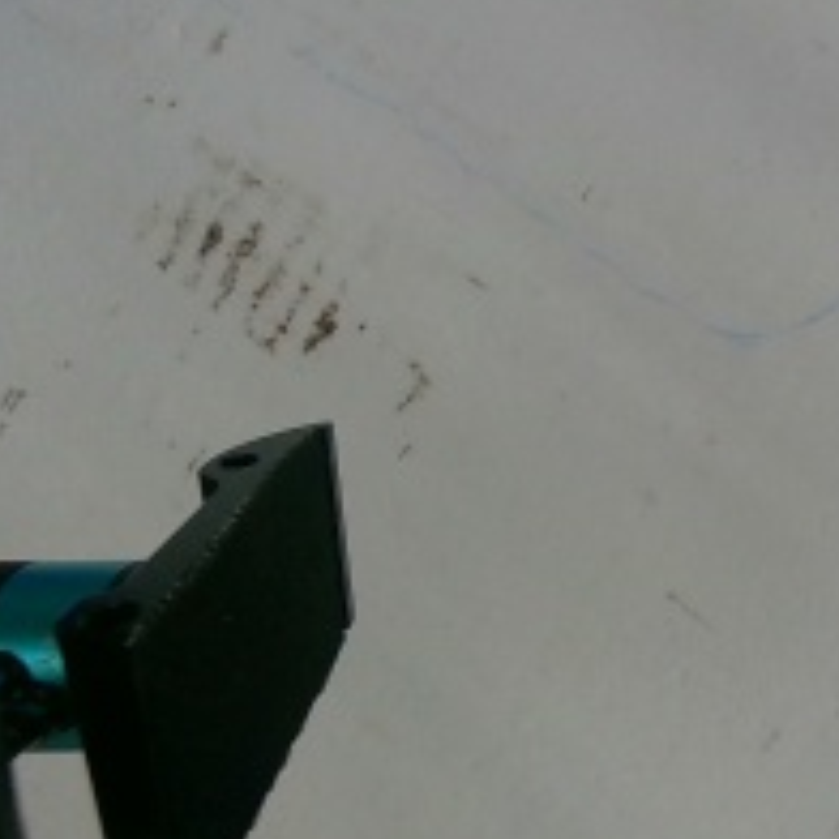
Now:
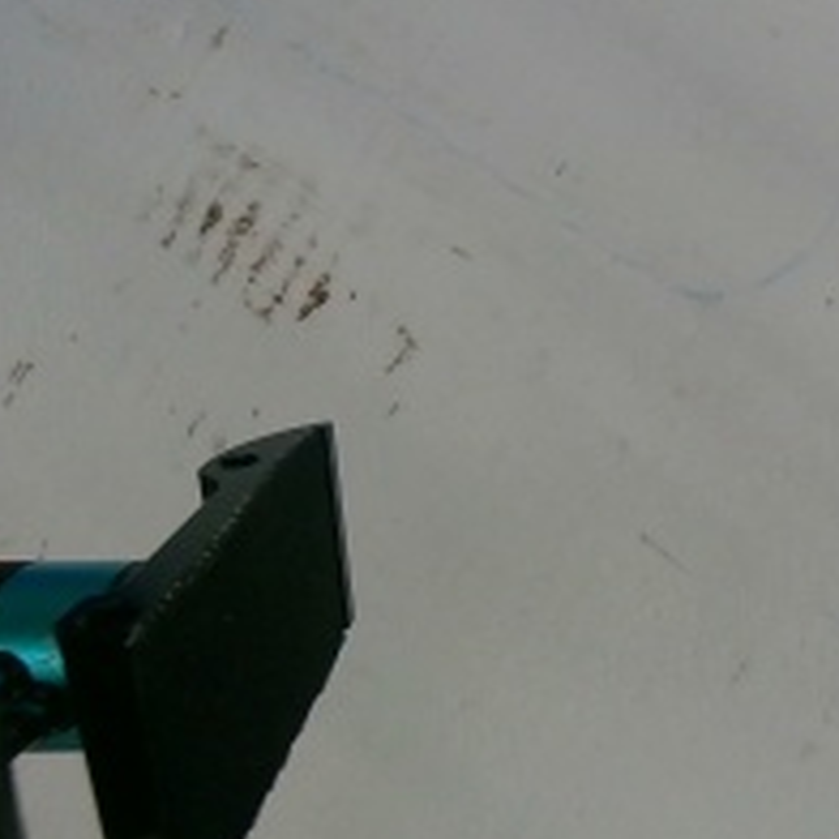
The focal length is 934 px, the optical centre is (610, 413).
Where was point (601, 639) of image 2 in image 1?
[624, 703]
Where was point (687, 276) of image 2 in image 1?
[721, 314]
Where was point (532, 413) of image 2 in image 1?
[553, 458]
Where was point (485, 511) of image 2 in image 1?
[502, 562]
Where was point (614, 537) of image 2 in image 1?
[639, 594]
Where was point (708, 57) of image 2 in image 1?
[748, 73]
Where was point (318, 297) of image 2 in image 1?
[325, 328]
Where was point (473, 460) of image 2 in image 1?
[489, 507]
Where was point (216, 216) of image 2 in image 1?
[216, 237]
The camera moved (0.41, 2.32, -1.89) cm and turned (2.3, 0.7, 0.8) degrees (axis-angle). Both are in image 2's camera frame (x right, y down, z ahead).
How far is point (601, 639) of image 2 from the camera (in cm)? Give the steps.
Same point in image 1: (624, 703)
Lens distortion: small
With the camera's turn undone = (624, 703) rotated by (-2.3, -0.7, -0.8) degrees = (617, 744)
Shift in y = 744 − 639 = 105 px
Pixels from centre = 744 − 413 = 331 px
Depth = (focal length × move down − pixels from centre × move ahead) / shift = (934 × 2.32 − 331 × (-1.89)) / 105 = (2166.88 − (-625.59)) / 105 = 2792.47 / 105 = 26.6 cm
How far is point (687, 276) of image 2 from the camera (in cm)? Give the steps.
Same point in image 1: (721, 314)
Lens distortion: small
With the camera's turn undone = (721, 314) rotated by (-2.3, -0.7, -0.8) degrees = (708, 350)
Shift in y = 350 − 276 = 74 px
Pixels from centre = 350 − 413 = -63 px
Depth = (focal length × move down − pixels from centre × move ahead) / shift = (934 × 2.32 − (-63) × (-1.89)) / 74 = (2166.88 − 119.07) / 74 = 2047.81 / 74 = 27.7 cm
